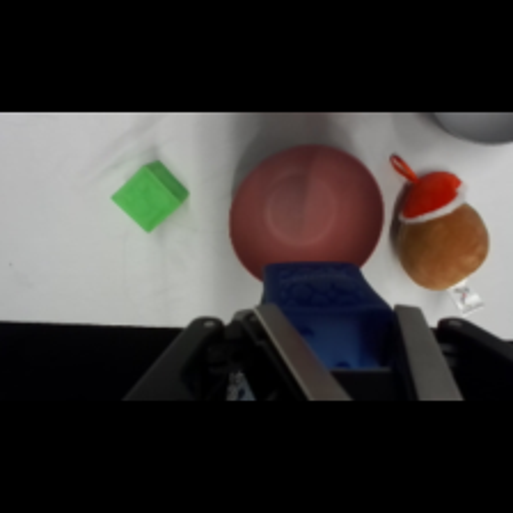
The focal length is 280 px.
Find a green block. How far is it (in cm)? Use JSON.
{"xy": [152, 195], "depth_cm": 31.2}
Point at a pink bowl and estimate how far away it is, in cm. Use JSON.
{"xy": [305, 204], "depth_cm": 36.1}
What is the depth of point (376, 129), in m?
0.331
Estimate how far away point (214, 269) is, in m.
0.402
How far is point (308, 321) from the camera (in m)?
0.118
